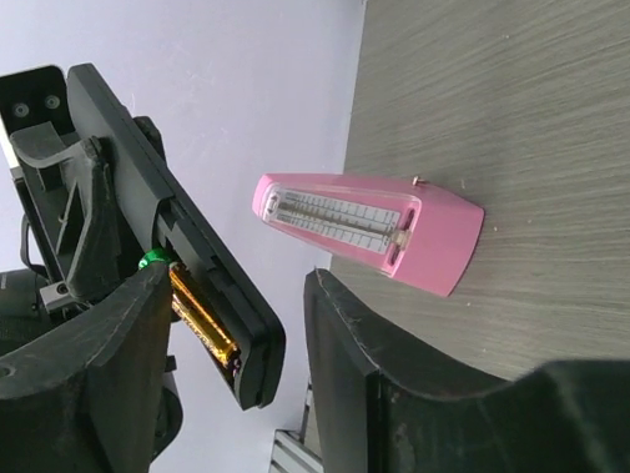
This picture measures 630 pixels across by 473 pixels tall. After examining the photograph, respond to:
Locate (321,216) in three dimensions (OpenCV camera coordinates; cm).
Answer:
(0.4, -1.8, 49.0)

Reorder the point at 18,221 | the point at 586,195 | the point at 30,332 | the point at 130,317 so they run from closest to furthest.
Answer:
the point at 130,317 → the point at 30,332 → the point at 586,195 → the point at 18,221

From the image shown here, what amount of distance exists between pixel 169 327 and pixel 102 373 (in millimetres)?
66

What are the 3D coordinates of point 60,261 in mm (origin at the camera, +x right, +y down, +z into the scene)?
(-115, 12, 232)

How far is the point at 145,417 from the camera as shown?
4.60 inches

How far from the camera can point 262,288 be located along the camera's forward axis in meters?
0.80

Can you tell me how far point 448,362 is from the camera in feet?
0.29

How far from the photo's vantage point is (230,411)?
0.78m

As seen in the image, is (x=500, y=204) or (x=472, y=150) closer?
(x=500, y=204)

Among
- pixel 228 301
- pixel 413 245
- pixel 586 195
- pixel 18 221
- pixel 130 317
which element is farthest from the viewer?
pixel 18 221

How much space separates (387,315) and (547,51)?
30.8 cm

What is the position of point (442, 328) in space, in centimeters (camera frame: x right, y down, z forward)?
(12.1, 9.0, 54.6)

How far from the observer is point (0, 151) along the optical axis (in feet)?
2.11

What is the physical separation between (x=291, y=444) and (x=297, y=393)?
71mm

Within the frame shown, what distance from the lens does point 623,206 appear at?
15.98 inches

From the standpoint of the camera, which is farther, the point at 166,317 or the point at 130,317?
the point at 166,317

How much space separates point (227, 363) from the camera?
0.14 m

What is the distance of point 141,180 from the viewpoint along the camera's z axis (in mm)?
162

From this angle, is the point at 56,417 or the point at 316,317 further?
the point at 316,317

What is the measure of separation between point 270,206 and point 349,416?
1.272ft

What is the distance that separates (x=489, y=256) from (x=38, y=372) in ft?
1.56

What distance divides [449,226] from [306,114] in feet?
1.31

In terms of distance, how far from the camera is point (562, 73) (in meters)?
0.47
